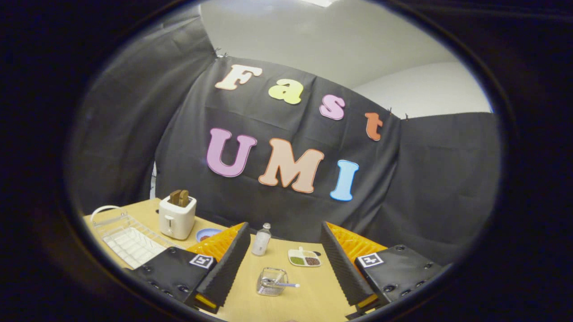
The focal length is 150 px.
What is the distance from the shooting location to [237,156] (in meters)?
0.871

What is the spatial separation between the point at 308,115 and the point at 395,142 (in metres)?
0.839

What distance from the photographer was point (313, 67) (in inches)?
74.07

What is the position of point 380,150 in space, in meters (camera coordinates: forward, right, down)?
(1.046, 0.784, -0.111)

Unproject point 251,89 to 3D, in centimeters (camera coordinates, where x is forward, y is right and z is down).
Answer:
(95.1, -25.7, -61.3)

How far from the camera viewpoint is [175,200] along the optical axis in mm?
496

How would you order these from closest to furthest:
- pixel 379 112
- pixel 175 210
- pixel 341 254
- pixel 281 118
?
pixel 341 254 → pixel 175 210 → pixel 281 118 → pixel 379 112

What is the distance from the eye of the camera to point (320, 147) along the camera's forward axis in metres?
0.956

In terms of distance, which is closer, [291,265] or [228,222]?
[291,265]

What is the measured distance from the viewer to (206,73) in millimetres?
912

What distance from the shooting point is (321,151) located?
3.129 feet

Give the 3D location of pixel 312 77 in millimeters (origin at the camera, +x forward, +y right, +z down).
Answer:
(1048, 216, -811)

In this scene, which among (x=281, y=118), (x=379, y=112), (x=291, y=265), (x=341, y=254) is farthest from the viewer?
(x=379, y=112)

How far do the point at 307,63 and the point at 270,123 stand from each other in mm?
1791

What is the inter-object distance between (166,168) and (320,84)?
1.409 m

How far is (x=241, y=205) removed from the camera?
0.833 meters

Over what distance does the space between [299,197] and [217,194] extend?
51.3 centimetres

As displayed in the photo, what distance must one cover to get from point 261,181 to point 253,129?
384mm

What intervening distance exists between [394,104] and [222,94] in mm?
1804

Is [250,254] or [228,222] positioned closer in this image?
[250,254]

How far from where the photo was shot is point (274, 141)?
91.3cm

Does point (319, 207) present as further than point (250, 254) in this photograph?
Yes

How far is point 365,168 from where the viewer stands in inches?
38.73
